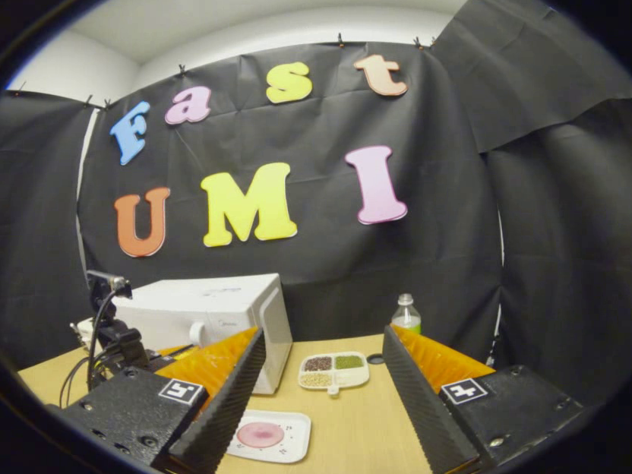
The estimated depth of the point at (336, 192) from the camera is seventy-seven centimetres.
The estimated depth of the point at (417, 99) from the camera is seventy-four centimetres.
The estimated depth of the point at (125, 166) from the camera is seventy-seven centimetres.
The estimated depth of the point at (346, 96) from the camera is seventy-eight centimetres.
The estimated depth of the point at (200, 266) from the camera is eighty centimetres.
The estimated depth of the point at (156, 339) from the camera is forty centimetres.
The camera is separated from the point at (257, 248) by seventy-nine centimetres.
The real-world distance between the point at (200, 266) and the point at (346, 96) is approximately ninety centimetres.
